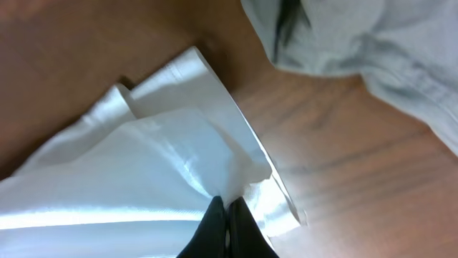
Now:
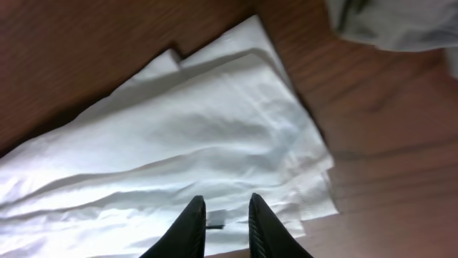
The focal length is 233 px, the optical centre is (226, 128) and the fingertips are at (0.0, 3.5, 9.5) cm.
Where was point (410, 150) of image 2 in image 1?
[352, 159]
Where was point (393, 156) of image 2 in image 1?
[339, 166]
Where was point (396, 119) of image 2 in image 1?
[336, 133]
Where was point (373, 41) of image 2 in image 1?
[301, 70]
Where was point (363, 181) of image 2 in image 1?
[317, 191]
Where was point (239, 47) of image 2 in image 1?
[183, 76]
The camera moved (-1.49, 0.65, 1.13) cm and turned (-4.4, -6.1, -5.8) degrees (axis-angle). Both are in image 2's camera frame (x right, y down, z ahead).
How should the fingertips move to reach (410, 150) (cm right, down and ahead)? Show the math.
Same point in image 1: (352, 159)
Lens distortion: small
Corrected for the turn = (352, 159) rotated by (4.4, 6.1, 5.8) degrees = (381, 157)
Disparity in x = 381 - 410 = -29 px
Pixels from centre = 381 - 226 = 155 px
Depth = (focal length * move right - pixels from centre * move ahead) / disparity = (233 * (-1.49) - 155 * 1.13) / (-29) = (-347.17 - 175.15) / (-29) = -522.32 / (-29) = 18.0 cm
Right of the camera ≈ 14.4 cm
Down from the camera ≈ 1.8 cm
Offset = (right, down, depth) - fingertips = (14.4, 1.8, 18.0) - (0.0, 3.5, 9.5) = (14.4, -1.7, 8.5) cm
Would closing now pinch that exact spot? no
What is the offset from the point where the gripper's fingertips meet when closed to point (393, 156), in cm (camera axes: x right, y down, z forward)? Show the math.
Same point in image 1: (339, 166)
Lens distortion: small
Corrected for the turn = (339, 166) rotated by (4.4, 6.1, 5.8) degrees = (366, 163)
Disparity in x = 366 - 393 = -27 px
Pixels from centre = 366 - 226 = 140 px
Depth = (focal length * move right - pixels from centre * move ahead) / disparity = (233 * (-1.49) - 140 * 1.13) / (-27) = (-347.17 - 158.2) / (-27) = -505.37 / (-27) = 18.7 cm
Right of the camera = (x - centre x) * depth / focal length = (393 - 226) * 18.7 / 233 = 13.4 cm
Down from the camera = (y - centre y) * depth / focal length = (156 - 128) * 18.7 / 233 = 2.2 cm
Offset = (right, down, depth) - fingertips = (13.4, 2.2, 18.7) - (0.0, 3.5, 9.5) = (13.4, -1.3, 9.2) cm
Would closing now pinch that exact spot? no
